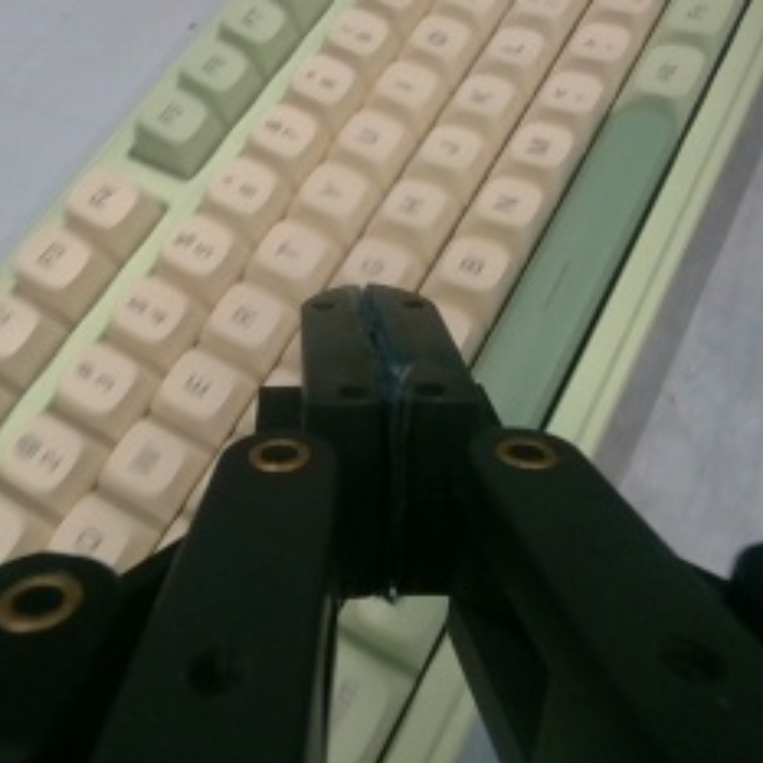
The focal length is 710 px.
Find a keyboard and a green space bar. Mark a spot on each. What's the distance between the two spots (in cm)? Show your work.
Keyboard: pixel (460, 152), depth ≈ 16.9 cm
Green space bar: pixel (528, 352), depth ≈ 14.6 cm
Difference across the image ≈ 5.0 cm
Depth difference = 16.9 - 14.6 = 2.3 cm
Distance = sqrt(difference across the image^2 + depth difference^2) = sqrt(5.0^2 + 2.3^2) = 5.5 cm
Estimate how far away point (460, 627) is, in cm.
8.5
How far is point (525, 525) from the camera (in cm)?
6.8
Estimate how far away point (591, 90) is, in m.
0.173
